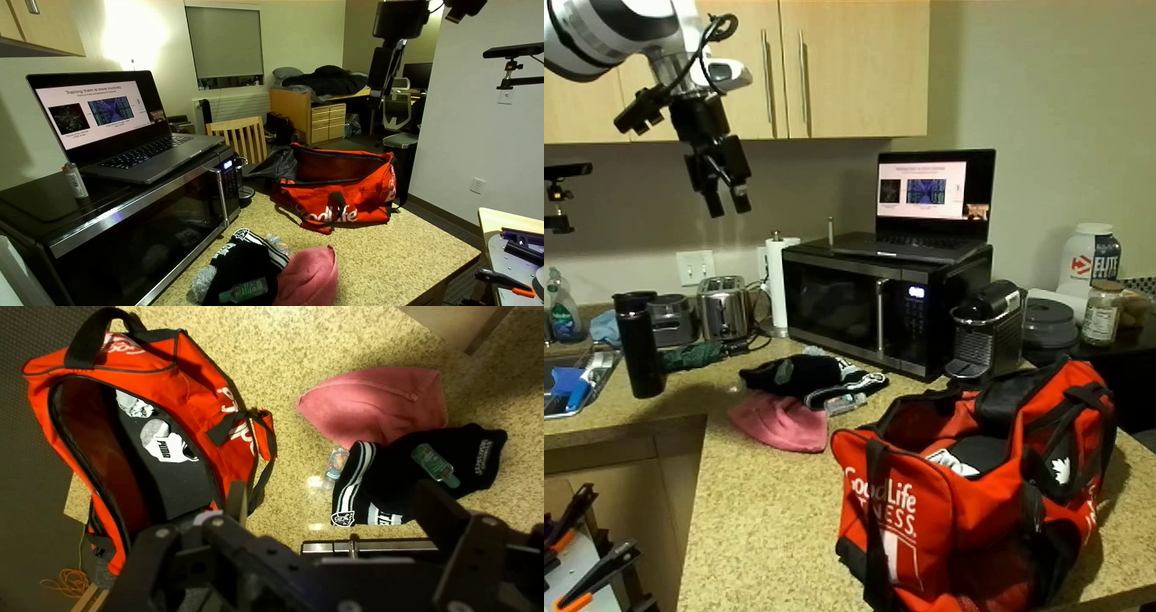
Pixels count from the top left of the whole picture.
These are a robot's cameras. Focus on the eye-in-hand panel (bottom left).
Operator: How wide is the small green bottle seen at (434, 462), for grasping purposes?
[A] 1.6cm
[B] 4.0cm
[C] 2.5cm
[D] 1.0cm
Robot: B
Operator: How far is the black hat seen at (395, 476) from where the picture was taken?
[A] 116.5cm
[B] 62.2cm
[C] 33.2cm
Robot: B
